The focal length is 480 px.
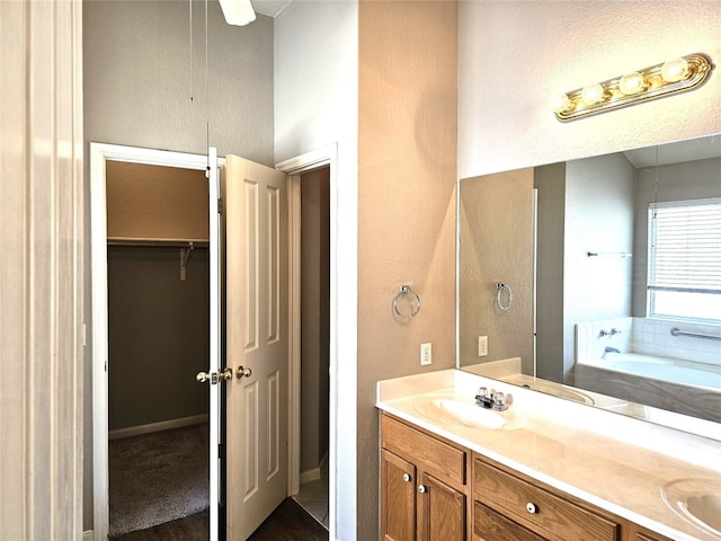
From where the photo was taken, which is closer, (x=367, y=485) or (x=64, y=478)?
(x=64, y=478)

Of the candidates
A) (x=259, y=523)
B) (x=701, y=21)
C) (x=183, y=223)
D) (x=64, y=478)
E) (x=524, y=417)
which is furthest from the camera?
(x=183, y=223)

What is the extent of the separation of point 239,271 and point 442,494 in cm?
144

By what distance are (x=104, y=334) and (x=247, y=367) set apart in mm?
768

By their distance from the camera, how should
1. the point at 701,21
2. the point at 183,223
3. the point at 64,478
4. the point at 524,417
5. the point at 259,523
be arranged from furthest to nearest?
the point at 183,223 > the point at 259,523 > the point at 524,417 > the point at 701,21 > the point at 64,478

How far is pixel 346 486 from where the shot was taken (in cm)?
235

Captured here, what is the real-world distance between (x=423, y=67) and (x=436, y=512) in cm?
210

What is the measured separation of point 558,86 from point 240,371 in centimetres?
202

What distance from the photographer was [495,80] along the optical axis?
2.34 meters

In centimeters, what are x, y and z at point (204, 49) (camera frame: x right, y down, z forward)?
(-92, -131, 281)

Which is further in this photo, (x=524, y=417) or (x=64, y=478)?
(x=524, y=417)

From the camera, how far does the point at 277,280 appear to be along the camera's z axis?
9.37ft

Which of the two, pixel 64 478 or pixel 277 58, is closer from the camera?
pixel 64 478

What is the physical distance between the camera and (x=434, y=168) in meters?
2.48

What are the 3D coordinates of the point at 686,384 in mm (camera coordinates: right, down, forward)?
(1148, 402, 1673)

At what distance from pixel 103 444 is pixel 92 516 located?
1.20ft

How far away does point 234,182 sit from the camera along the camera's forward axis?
7.95 ft

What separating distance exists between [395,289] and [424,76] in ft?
3.60

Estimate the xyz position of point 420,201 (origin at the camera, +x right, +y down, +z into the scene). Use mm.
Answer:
(309, -355, 2438)

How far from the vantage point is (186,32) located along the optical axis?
2.73m

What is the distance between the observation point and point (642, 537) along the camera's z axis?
4.25ft

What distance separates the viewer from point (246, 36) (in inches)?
116

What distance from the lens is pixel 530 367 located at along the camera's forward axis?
2.24 meters
